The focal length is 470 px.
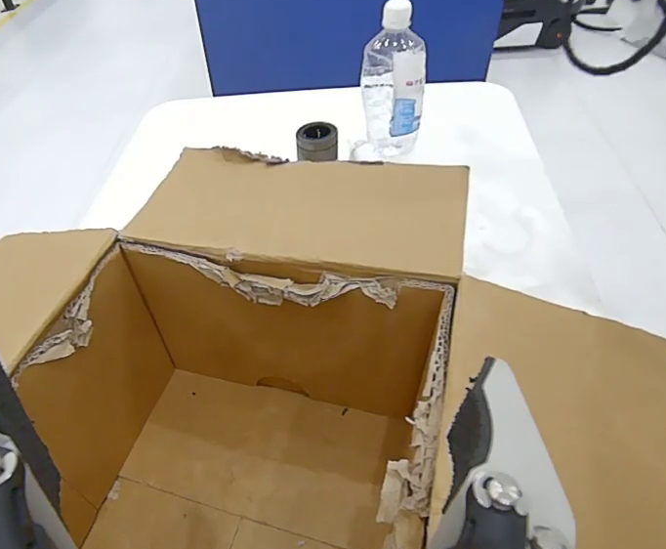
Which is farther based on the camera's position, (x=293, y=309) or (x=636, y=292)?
(x=636, y=292)

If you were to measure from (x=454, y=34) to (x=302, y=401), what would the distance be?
0.984 meters

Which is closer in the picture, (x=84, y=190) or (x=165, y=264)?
(x=165, y=264)

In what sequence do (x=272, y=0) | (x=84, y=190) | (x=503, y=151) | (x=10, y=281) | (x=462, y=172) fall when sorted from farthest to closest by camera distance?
(x=84, y=190), (x=272, y=0), (x=503, y=151), (x=462, y=172), (x=10, y=281)

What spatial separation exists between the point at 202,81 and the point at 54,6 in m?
2.291

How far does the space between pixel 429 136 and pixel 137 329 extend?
0.526m

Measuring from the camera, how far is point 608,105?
84.15 inches

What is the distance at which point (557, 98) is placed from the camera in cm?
218.6

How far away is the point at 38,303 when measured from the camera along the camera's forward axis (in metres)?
0.270

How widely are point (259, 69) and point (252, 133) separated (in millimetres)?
455

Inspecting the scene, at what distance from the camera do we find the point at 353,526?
0.324 metres

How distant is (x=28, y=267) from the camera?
30.0cm

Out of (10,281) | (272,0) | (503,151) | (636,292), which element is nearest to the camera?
(10,281)

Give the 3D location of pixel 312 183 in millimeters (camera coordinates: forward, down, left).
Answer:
(365, -68, 16)

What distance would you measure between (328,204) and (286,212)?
0.099 feet

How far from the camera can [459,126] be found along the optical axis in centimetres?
74.2

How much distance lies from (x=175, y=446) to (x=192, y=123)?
587mm

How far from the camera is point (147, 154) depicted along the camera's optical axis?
72.2 cm

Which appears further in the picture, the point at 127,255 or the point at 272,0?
the point at 272,0

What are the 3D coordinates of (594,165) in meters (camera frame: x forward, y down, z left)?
(1.832, -0.367, -0.887)

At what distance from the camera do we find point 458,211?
337 mm

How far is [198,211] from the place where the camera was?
1.117 ft

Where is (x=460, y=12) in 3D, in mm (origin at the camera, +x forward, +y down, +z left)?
(1088, -536, -256)
